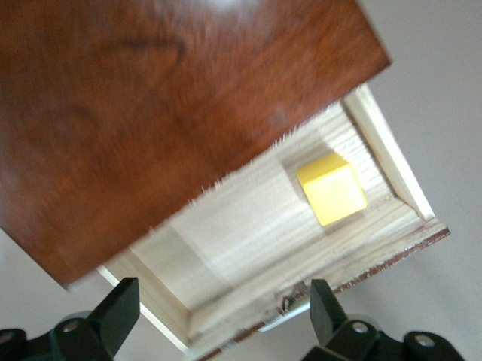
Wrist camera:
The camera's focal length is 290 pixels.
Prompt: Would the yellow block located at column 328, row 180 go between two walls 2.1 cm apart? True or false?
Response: False

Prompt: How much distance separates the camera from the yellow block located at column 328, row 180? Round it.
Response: 28 cm

